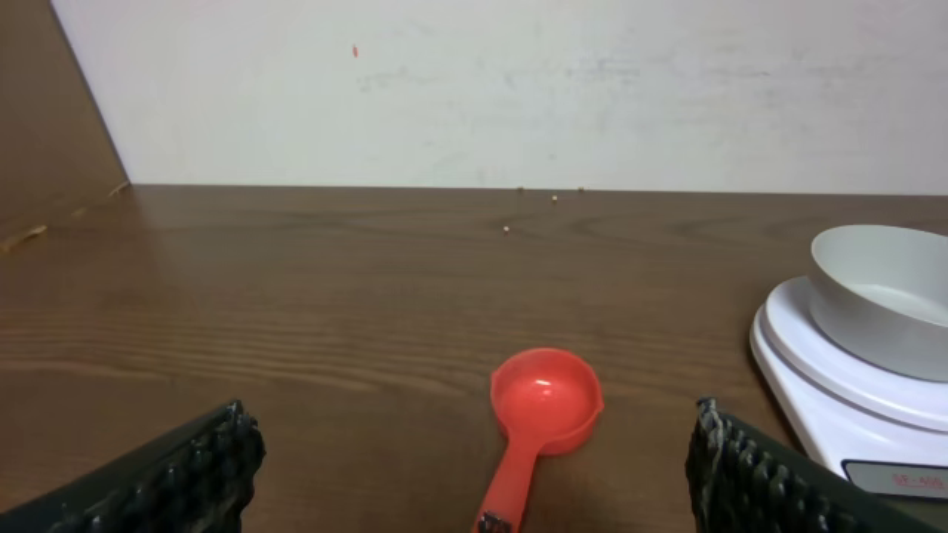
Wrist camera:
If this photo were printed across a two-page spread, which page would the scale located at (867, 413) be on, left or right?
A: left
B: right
B
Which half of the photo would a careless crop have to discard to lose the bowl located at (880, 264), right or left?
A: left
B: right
B
